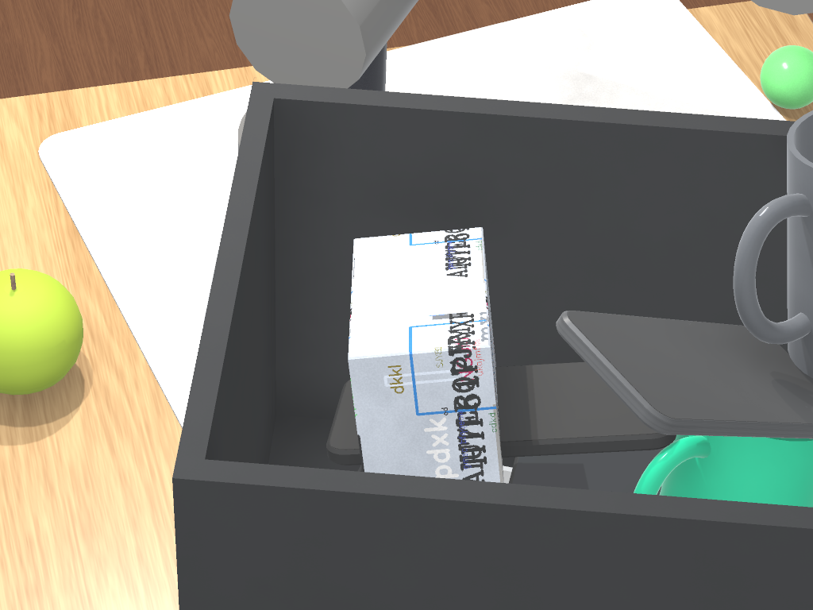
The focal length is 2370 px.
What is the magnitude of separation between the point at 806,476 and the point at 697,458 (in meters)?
0.050

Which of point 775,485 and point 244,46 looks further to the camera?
point 244,46

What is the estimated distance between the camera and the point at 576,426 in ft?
3.548

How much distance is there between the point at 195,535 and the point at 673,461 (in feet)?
0.747

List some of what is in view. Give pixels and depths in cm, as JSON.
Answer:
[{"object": "box", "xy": [424, 357], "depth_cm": 103.2}, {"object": "ball", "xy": [788, 77], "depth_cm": 146.7}]

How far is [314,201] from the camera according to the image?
3.854ft

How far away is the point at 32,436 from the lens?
1.270 meters

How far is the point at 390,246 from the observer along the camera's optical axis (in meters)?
1.128

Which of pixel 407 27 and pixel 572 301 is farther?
pixel 407 27

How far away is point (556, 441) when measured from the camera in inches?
42.24

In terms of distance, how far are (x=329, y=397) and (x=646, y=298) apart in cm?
18.4

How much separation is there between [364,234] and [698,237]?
16.6 cm

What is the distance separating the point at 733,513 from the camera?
94.8 centimetres

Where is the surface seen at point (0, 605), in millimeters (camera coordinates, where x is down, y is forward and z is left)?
(150, 1185, 203)

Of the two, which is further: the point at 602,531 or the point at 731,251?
the point at 731,251

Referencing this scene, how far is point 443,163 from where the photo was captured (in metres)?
1.152

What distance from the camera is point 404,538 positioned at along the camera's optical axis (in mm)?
966

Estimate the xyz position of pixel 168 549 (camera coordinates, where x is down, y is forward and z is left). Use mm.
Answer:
(125, 1215, 122)
